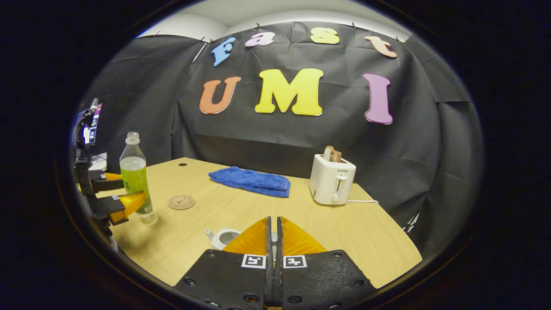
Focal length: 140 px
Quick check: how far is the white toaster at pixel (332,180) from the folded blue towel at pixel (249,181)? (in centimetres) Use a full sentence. A straight line from the white toaster at pixel (332,180) to the folded blue towel at pixel (249,181) would be 32.7 centimeters long.
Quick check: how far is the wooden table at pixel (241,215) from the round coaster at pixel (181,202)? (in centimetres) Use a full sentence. A straight line from the wooden table at pixel (241,215) to the round coaster at pixel (181,202) would be 20.8 centimeters long.
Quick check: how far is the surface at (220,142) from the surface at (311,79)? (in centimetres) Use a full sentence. A straight line from the surface at (220,142) to the surface at (311,79) would be 65.9 centimeters long.
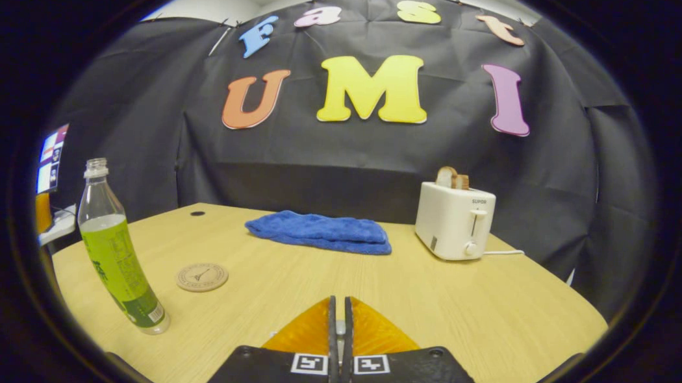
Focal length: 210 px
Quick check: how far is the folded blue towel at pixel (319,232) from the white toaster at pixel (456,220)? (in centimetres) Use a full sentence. A straight line from the folded blue towel at pixel (319,232) to the white toaster at pixel (456,220) would be 30.7 centimeters long.
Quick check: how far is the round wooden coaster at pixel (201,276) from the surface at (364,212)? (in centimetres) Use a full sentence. A straight line from the round wooden coaster at pixel (201,276) to the surface at (364,212) would be 51.4 centimeters long.
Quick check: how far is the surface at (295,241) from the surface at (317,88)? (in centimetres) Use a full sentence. A straight line from the surface at (295,241) to the surface at (317,88) would be 58.2 centimeters long.
